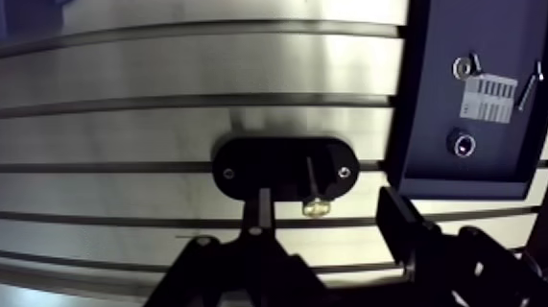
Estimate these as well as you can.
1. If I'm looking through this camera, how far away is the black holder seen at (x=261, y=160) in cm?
The photo places the black holder seen at (x=261, y=160) at a depth of 25.2 cm.
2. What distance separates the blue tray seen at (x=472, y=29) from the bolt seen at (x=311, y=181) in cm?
Straight-line distance, the blue tray seen at (x=472, y=29) to the bolt seen at (x=311, y=181): 15.9 cm.
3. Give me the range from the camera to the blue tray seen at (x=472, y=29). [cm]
In camera coordinates, the blue tray seen at (x=472, y=29) has a depth of 22.3 cm.
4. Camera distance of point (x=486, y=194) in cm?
The camera is separated from point (x=486, y=194) by 25.1 cm.
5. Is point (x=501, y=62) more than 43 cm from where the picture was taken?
no
